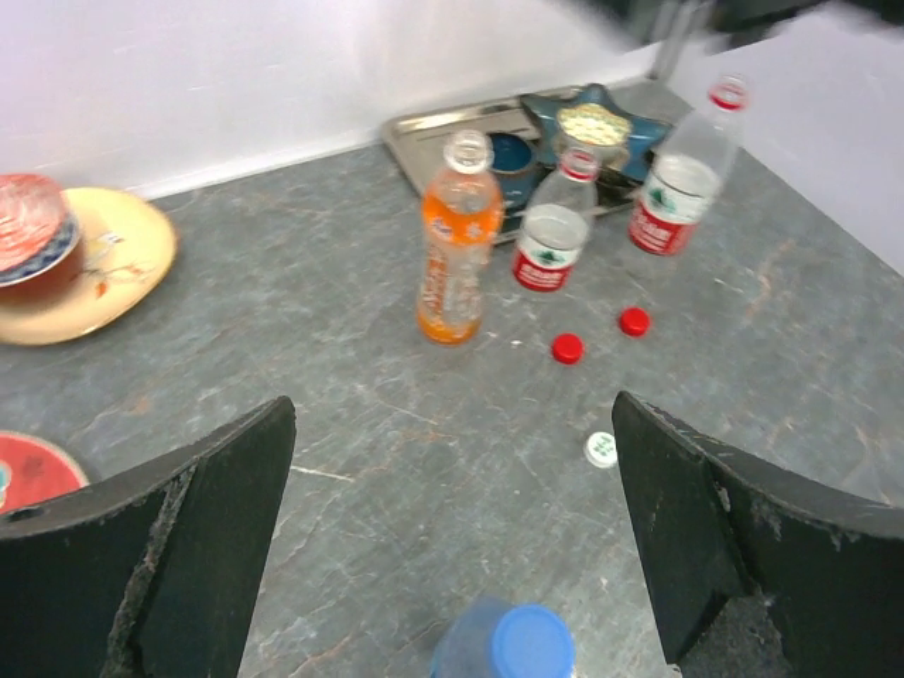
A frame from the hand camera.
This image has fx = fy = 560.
Q: Say how far the tool tip is from the red cap at pixel x=567, y=346.
A: about 0.415 metres
Q: my fingertips and the blue cap at pixel x=531, y=646: how far apart?
A: about 0.116 metres
Q: By how much should the gripper move forward to bring its tips level with the orange-liquid bottle?
A: about 0.254 metres
Q: What's the sideways correction so the jaws line up with the orange-liquid bottle?
A: right 0.004 metres
